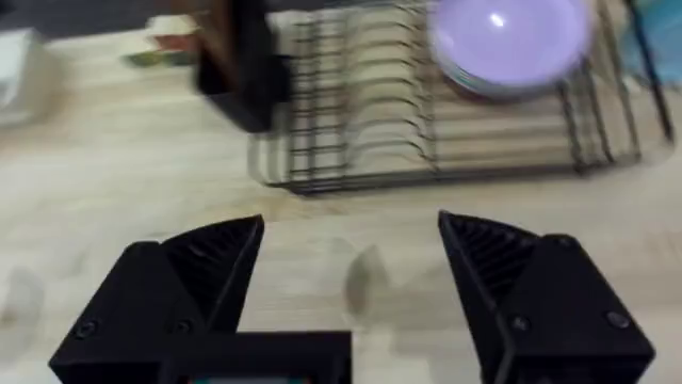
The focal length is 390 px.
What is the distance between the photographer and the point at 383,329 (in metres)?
0.421

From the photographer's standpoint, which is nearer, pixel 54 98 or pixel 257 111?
pixel 257 111

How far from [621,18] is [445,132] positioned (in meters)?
0.278

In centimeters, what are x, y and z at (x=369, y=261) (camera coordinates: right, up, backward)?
(2.7, -8.6, -44.5)

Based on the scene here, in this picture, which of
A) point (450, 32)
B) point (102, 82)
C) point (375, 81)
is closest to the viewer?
point (450, 32)

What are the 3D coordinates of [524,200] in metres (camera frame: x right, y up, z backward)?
(0.205, -0.015, -0.446)

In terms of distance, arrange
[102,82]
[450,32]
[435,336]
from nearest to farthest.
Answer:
[435,336]
[450,32]
[102,82]

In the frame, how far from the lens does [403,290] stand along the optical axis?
0.431 metres

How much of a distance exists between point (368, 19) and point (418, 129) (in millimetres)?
185

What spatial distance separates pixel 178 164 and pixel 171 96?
0.108 metres

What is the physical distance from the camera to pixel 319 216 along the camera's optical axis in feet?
1.540

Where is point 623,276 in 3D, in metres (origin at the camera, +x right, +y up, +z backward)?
(0.292, -0.095, -0.409)

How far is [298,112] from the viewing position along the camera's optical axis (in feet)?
1.692

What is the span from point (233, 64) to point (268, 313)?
0.279 m

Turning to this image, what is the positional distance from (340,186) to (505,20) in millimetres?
283

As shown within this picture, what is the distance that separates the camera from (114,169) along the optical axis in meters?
0.524

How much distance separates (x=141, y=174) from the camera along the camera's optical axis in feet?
1.693

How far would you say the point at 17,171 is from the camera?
1.775 ft

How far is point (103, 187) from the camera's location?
0.517 metres

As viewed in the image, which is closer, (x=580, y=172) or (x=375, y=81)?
(x=580, y=172)

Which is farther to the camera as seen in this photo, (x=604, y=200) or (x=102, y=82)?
(x=102, y=82)

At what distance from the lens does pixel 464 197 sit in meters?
0.456

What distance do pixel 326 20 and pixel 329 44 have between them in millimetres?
41
